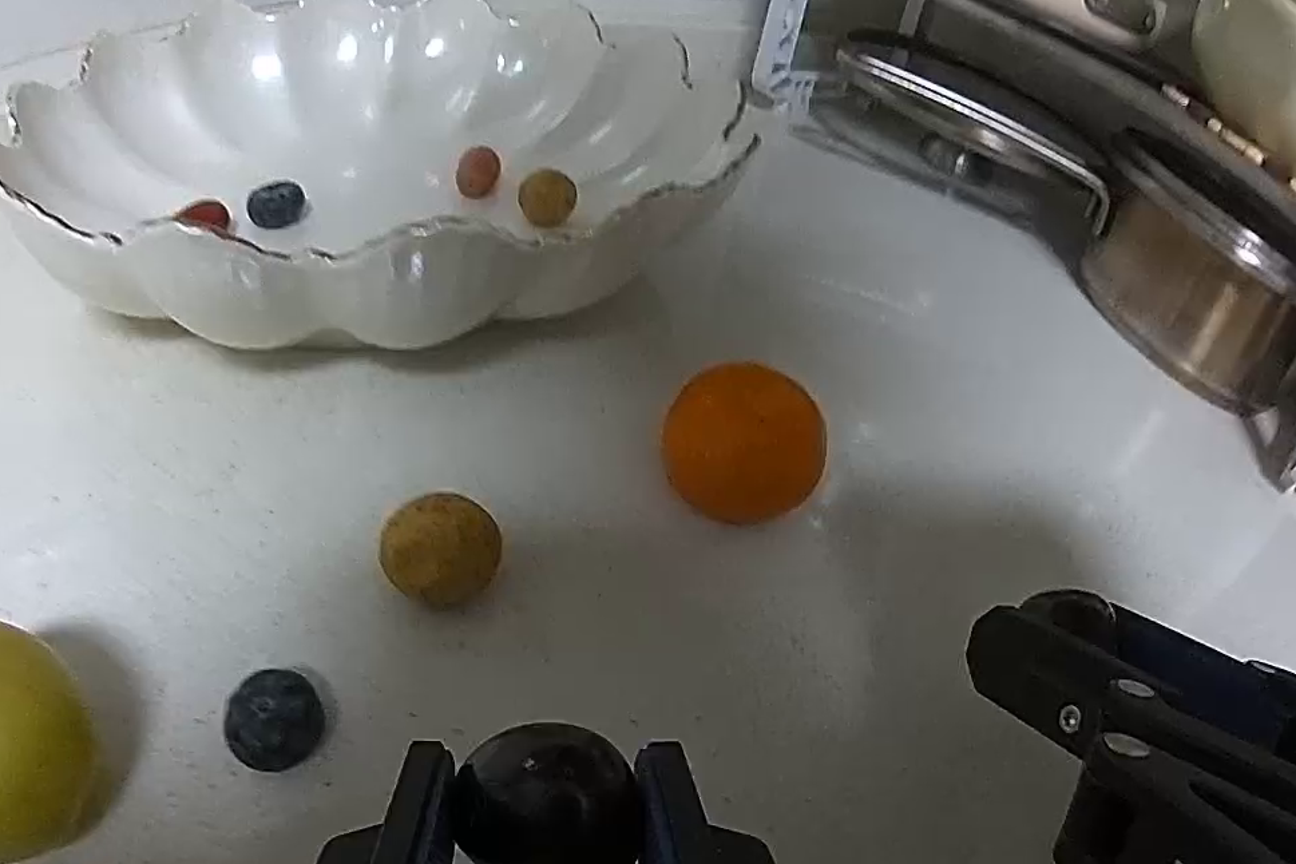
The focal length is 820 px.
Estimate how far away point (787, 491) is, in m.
0.21
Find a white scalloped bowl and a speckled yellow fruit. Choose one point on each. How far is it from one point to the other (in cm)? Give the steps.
White scalloped bowl: at (348, 96), depth ≈ 34.8 cm
Speckled yellow fruit: at (444, 536), depth ≈ 18.1 cm
Offset in the image plane ≈ 23.0 cm
Depth offset = 34.8 - 18.1 = 16.7 cm
Straight-line distance = √(offset in the image plane² + depth offset²) = √(23.0² + 16.7²) = 28.4 cm
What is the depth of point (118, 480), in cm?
20.8
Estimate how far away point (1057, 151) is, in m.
0.34
